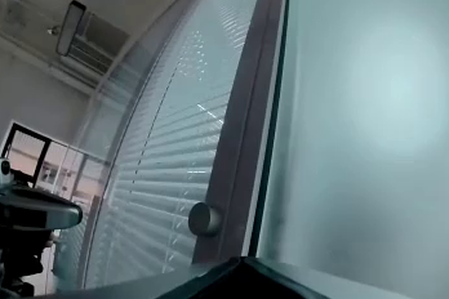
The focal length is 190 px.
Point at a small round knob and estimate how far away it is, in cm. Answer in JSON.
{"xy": [205, 215], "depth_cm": 17.8}
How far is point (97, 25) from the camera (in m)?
2.323
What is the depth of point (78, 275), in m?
0.388
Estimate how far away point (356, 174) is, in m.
0.155
